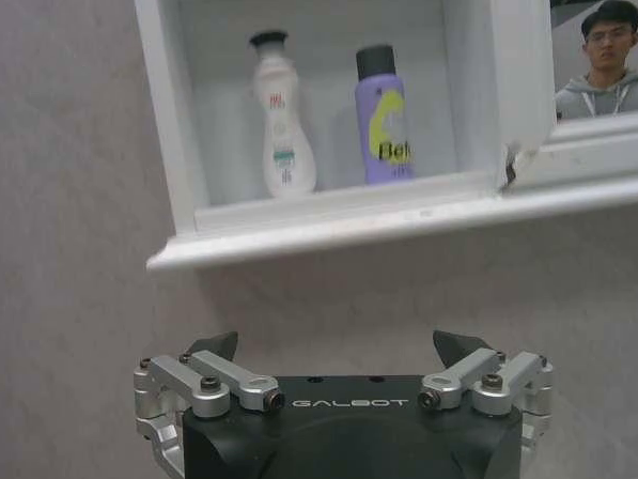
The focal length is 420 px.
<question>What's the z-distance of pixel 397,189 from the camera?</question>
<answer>roughly 36.0 centimeters</answer>
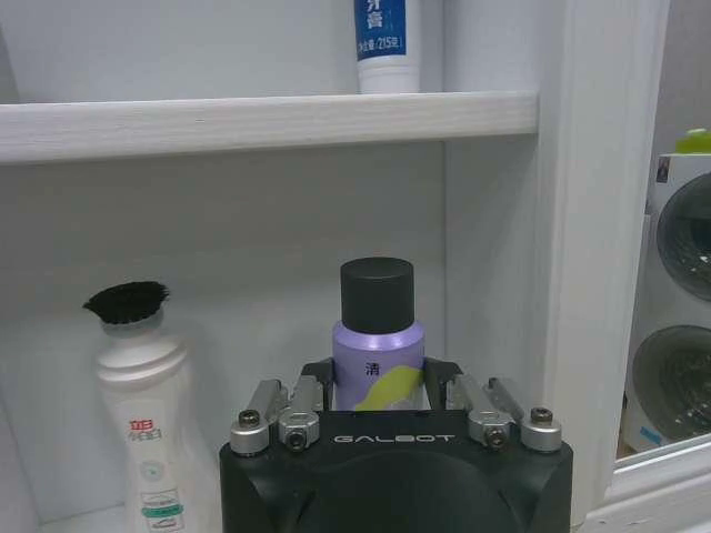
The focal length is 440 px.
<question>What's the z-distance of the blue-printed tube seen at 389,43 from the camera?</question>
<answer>roughly 21.8 centimeters</answer>
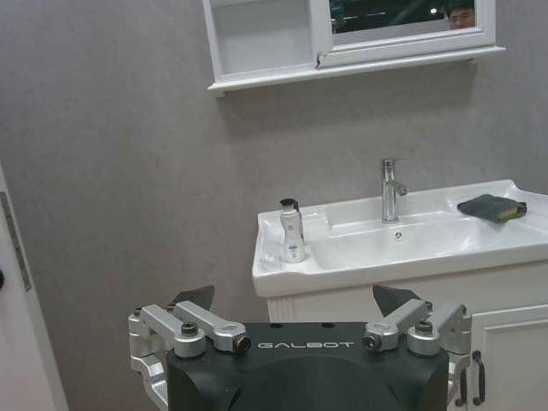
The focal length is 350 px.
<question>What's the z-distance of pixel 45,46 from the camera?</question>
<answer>roughly 100.0 centimeters</answer>
